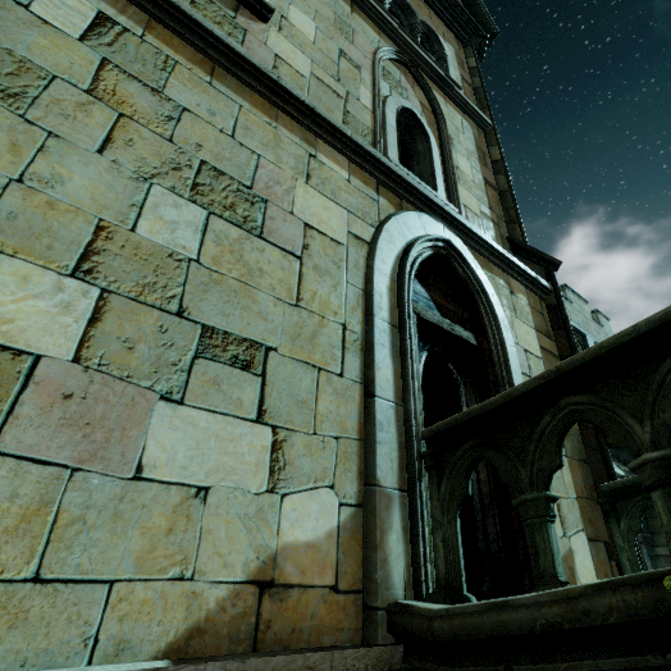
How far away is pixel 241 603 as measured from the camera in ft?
7.28

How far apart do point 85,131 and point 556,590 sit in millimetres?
3699

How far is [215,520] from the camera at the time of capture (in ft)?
7.47

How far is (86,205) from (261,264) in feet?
3.91

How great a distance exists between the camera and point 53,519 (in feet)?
6.04

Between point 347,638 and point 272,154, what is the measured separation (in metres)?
3.70

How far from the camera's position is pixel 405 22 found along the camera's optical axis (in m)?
9.00

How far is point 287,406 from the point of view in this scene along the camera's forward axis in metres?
2.83

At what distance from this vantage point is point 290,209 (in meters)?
3.56

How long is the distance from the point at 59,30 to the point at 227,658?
155 inches

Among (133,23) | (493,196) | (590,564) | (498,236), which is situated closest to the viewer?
(133,23)

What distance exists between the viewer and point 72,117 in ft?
8.34

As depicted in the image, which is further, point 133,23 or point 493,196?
point 493,196

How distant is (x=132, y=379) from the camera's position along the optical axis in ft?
7.37

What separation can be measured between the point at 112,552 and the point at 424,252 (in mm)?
3971

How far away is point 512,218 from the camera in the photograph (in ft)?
25.2

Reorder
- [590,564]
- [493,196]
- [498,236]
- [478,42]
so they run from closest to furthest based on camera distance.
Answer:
1. [590,564]
2. [498,236]
3. [493,196]
4. [478,42]

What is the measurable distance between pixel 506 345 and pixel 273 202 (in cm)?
328

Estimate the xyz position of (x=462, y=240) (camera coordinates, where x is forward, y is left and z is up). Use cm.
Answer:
(560, -176, 133)

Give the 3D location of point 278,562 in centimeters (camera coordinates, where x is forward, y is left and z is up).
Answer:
(242, 33, -129)

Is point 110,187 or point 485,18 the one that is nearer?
point 110,187

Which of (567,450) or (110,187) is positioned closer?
(110,187)

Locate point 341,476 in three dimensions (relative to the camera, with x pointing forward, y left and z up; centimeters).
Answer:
(291, -4, -98)
